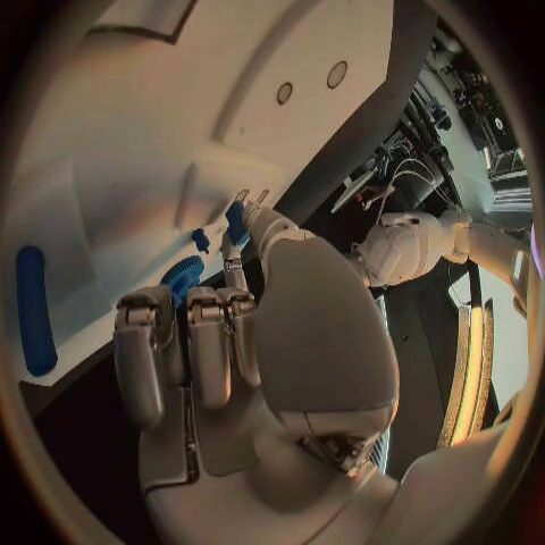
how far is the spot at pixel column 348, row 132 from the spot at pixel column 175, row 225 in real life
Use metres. ~0.247m
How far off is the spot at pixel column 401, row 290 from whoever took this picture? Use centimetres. ~193.2cm
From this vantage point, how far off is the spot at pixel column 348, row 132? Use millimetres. ~174mm
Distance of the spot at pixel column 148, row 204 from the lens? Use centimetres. ~7.0cm
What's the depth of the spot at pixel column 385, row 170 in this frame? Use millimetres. ~886mm
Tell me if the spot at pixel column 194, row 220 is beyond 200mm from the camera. no
